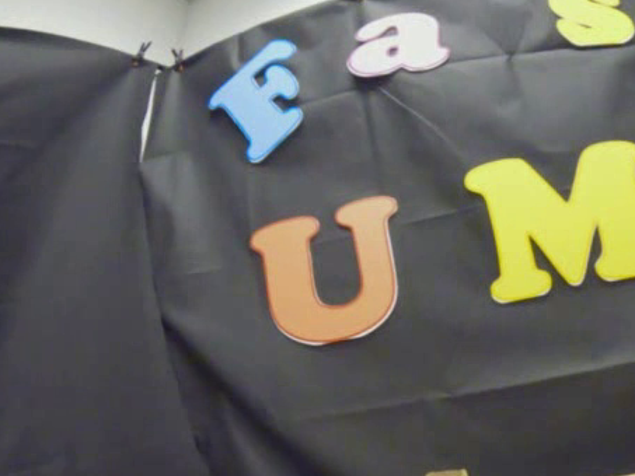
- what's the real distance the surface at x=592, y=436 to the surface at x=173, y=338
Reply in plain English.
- It's about 920 mm.
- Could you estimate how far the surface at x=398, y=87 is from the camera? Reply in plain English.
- Approximately 950 mm.
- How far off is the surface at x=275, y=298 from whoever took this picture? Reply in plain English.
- The surface at x=275, y=298 sits about 940 mm away.
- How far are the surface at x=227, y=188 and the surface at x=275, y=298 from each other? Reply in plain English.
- I'd say 336 mm.
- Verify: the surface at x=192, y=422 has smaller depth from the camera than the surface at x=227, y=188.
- Yes
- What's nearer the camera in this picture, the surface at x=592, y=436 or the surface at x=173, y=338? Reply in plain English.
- The surface at x=592, y=436 is closest.
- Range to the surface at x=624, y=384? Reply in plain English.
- Estimated at 636 mm.
